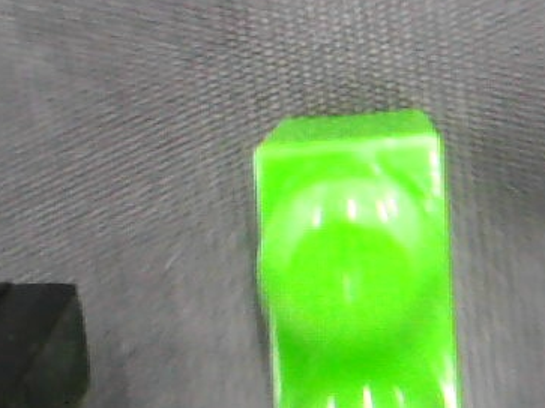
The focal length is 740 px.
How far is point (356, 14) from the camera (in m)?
0.145
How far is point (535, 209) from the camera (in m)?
0.147
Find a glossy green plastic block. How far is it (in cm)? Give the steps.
Pixel: (353, 200)
Endpoints: (268, 322), (453, 309)
Span in the image = √((453 − 268)² + (322 − 309)²) = 185 px
True span ≈ 2.8 cm
Distance from the camera = focal length × true span / span in the image = 740 × 2.8 / 185 = 11.2 cm
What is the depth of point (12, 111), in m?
0.152
